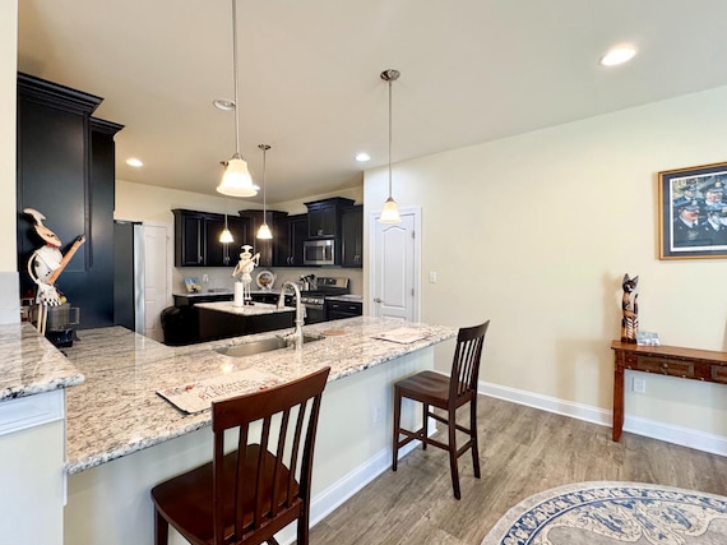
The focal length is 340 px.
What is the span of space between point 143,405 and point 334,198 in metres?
4.47

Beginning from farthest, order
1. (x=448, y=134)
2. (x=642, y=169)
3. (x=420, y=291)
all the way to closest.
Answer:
1. (x=420, y=291)
2. (x=448, y=134)
3. (x=642, y=169)

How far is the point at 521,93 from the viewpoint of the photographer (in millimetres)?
2624

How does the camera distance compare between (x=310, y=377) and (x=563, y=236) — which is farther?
(x=563, y=236)

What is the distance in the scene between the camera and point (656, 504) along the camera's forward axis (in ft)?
6.61

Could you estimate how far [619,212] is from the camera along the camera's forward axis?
9.75ft

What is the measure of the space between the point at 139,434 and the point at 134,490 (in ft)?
1.39

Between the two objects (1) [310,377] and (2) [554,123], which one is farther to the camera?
(2) [554,123]

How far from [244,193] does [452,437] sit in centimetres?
190

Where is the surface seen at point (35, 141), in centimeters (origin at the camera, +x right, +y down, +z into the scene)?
(-187, -74, 183)

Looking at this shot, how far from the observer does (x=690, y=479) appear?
2.28 m

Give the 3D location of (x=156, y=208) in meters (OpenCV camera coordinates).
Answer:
(-3.47, -1.06, 5.46)

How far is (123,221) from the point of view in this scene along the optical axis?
459 cm

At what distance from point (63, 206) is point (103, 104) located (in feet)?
4.05

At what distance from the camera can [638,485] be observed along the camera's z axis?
2.19m

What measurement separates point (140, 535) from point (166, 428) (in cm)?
57

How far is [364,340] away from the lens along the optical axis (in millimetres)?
2171

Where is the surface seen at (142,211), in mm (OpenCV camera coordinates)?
(-3596, -989, 5288)

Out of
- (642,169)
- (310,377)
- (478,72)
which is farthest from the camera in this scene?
(642,169)

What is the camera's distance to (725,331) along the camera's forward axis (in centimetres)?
259

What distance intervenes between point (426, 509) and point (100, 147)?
341 cm

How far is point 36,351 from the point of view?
37.8 inches

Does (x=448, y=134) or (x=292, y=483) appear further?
(x=448, y=134)
